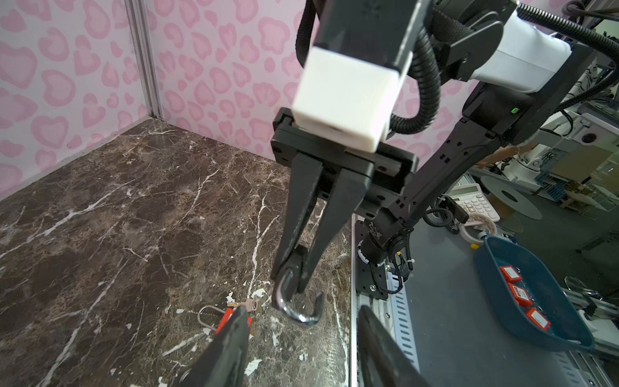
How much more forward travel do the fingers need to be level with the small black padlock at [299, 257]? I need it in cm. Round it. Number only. 4
